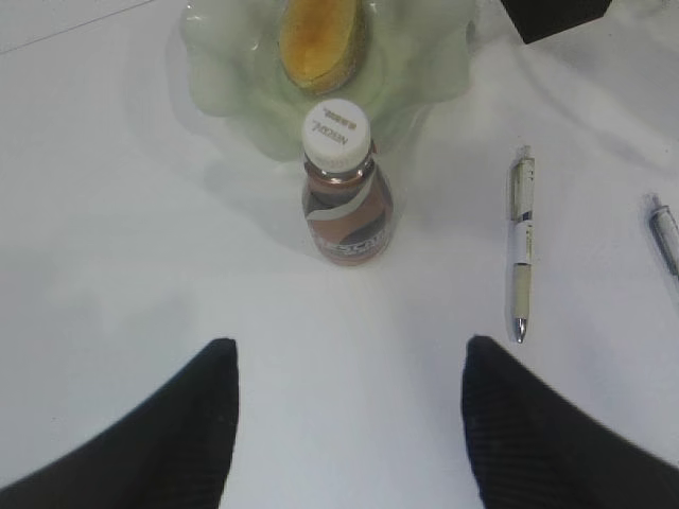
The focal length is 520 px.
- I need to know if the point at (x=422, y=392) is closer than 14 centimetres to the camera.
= No
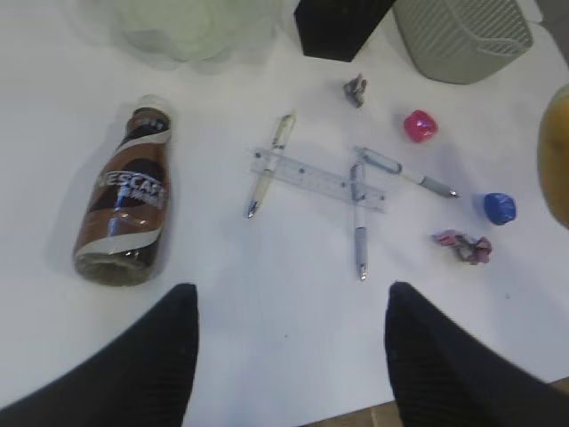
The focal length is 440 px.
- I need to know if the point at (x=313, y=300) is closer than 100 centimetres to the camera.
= Yes
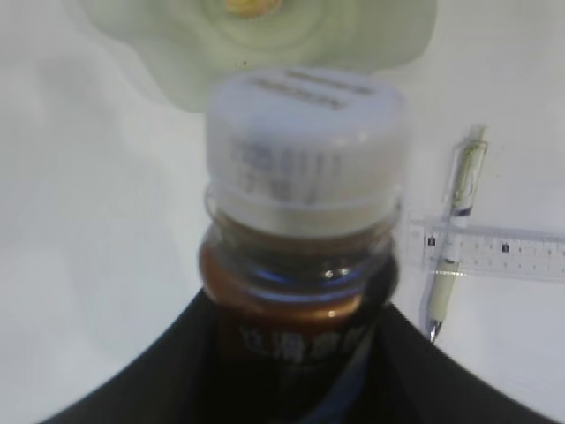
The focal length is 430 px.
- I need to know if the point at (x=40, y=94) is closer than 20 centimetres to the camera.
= No
